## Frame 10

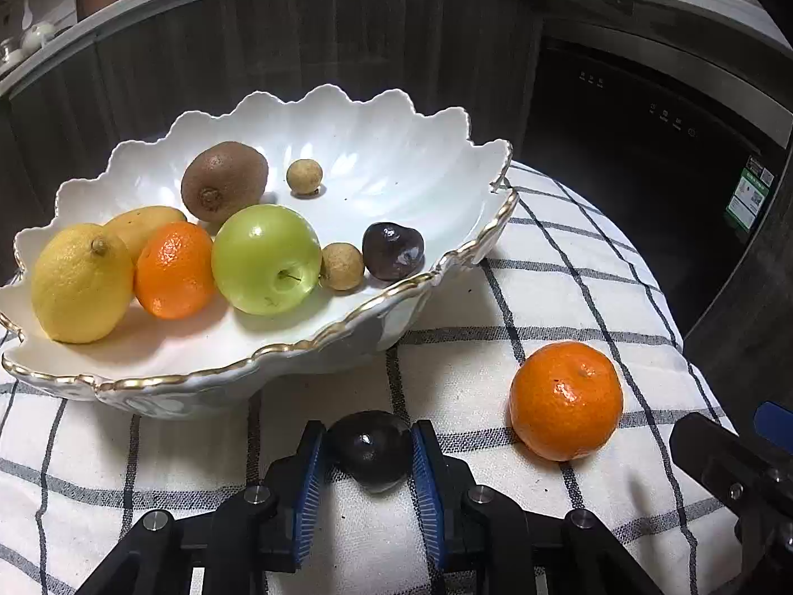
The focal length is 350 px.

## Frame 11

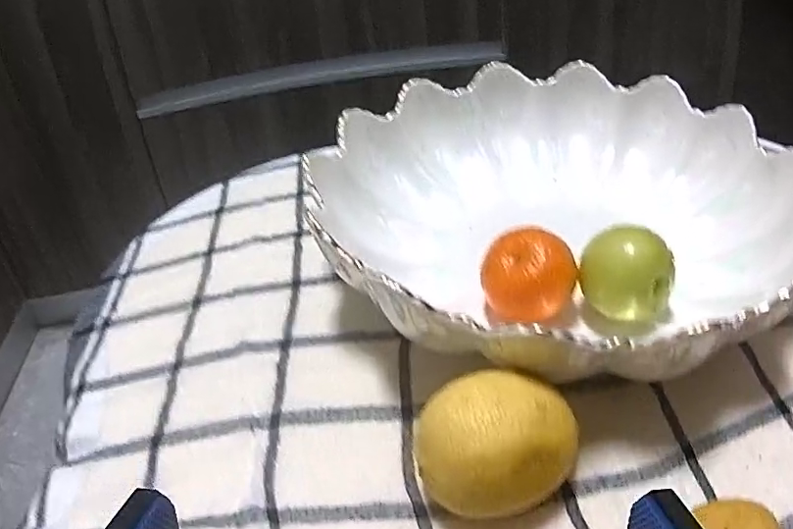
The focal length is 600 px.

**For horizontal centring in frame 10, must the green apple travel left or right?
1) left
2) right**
2) right

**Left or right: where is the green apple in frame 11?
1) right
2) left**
1) right

